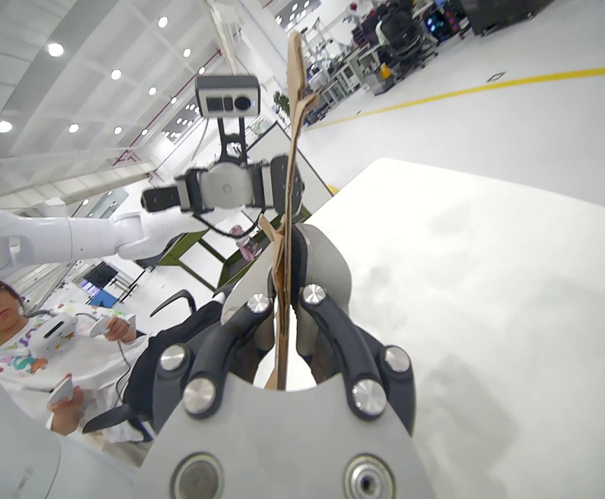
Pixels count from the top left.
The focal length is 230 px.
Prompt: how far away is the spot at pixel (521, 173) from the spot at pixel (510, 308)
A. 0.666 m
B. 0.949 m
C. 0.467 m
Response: B

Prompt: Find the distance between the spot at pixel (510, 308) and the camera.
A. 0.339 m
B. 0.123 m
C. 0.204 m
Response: C

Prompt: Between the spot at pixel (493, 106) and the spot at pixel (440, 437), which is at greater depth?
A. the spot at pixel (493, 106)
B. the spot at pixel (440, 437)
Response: A

